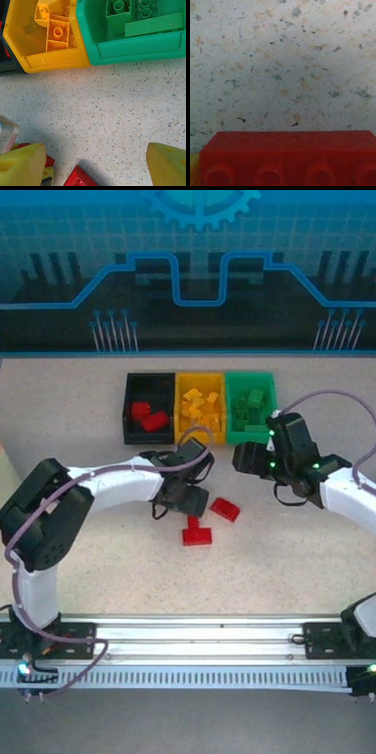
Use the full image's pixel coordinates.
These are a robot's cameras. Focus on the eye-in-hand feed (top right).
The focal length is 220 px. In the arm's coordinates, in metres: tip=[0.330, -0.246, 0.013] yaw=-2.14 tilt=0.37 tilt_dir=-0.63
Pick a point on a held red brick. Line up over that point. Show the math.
Held red brick: at (295, 176)
Spot straight below the gripper: (291, 165)
Error right in the picture ~ 0.001 m
Error up in the picture ~ 0.004 m
Picture right, in the arm's axes = (cos(yaw), sin(yaw)) = (cos(-2.14), sin(-2.14)) = (-0.539, -0.842)
Picture up, in the arm's axes = (-sin(yaw), cos(yaw)) = (0.842, -0.539)
Move = error right * picture right + error up * picture up = 0.001 * (-0.539, -0.842) + 0.004 * (0.842, -0.539) = (0.003, -0.003) m
Goal = tip + move = (0.330, -0.246) + (0.003, -0.003) = (0.333, -0.249) m
Length of the move = sqrt(0.003**2 + (-0.003)**2) = 0.004 m
Lined up before moving (within 0.02 m)? 0.004 < 0.02, so yes
